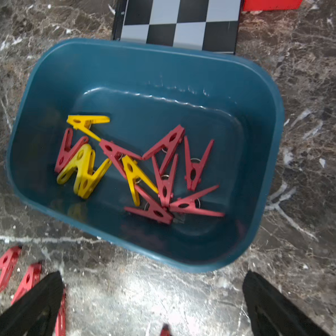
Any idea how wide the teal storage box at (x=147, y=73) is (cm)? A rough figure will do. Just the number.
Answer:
16
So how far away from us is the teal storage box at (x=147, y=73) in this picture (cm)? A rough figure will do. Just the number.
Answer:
20
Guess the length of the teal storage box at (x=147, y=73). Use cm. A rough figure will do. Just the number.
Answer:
24
